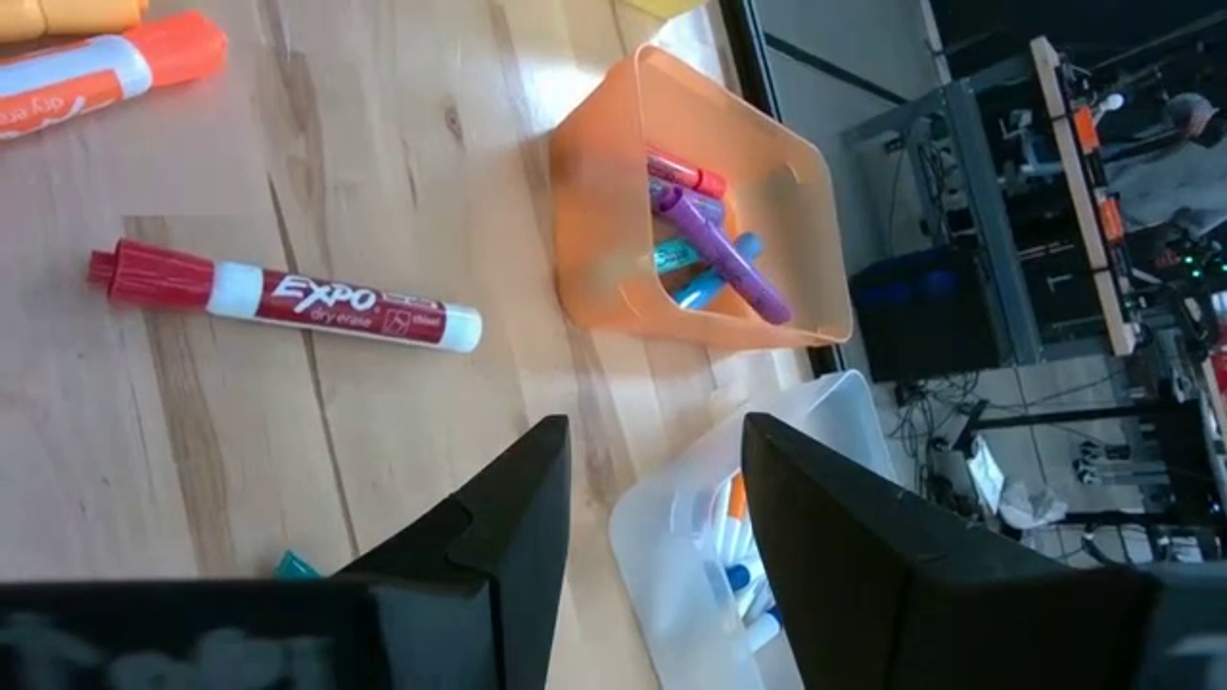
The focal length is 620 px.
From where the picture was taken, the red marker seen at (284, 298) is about 19.5cm away.
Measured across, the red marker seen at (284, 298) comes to 1.6cm.
